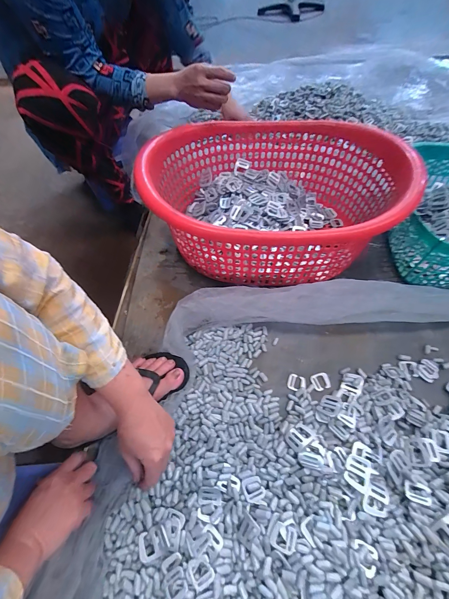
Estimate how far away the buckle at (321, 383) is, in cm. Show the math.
Endpoints: (311, 385), (329, 378)
Physical size ≈ 3.5 cm
Size in the image = √((329 - 311)² + (385 - 378)²) = 19 px
Focal length ≈ 280 px
Depth = focal length × physical size / size in the image = 280 × 3.5 / 19 = 51.6 cm
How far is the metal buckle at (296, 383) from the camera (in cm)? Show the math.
Endpoints: (286, 383), (306, 383)
Physical size ≈ 3.6 cm
Size in the image = 306 - 286 = 20 px
Depth = focal length × physical size / size in the image = 280 × 3.6 / 20 = 50.4 cm
